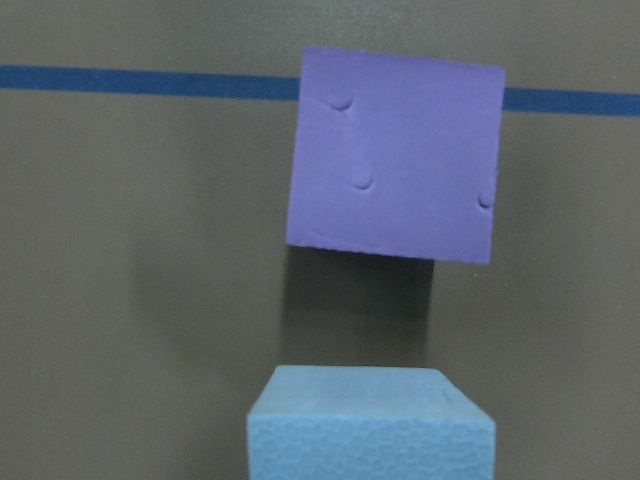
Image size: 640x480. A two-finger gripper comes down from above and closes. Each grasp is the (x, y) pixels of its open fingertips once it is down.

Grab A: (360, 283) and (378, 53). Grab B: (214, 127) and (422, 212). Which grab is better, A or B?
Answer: A

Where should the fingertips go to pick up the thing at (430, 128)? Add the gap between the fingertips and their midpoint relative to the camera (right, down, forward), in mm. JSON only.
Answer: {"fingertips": [[259, 185], [498, 176]], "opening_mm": 86, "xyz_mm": [21, -21, 166]}

